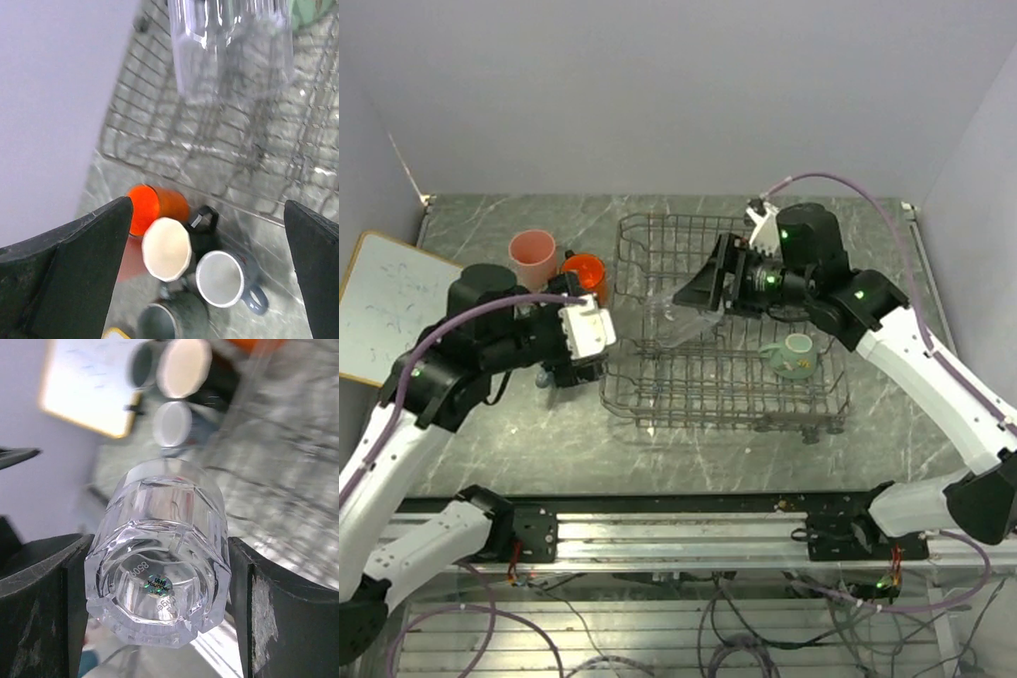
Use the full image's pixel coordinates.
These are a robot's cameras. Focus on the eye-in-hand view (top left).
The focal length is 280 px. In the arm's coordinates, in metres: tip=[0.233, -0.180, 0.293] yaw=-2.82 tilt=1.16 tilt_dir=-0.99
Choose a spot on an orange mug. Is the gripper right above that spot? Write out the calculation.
Orange mug: pixel (154, 204)
Spot straight below the gripper: (316, 222)
Offset right in the picture ≈ -0.236 m
Offset up in the picture ≈ 0.029 m
Picture right, in the arm's axes = (cos(yaw), sin(yaw)) = (cos(-2.82), sin(-2.82)) = (-0.949, -0.316)
Picture up, in the arm's axes = (-sin(yaw), cos(yaw)) = (0.316, -0.949)
Move = offset right × picture right + offset up × picture up = -0.236 × (-0.949, -0.316) + 0.029 × (0.316, -0.949) = (0.233, 0.047) m
Goal = tip + move = (0.233, -0.180) + (0.233, 0.047) = (0.466, -0.133) m
Length of the move = √(0.233² + 0.047²) = 0.238 m
Lined up (within 0.02 m)? 0.238 ≥ 0.02, so no
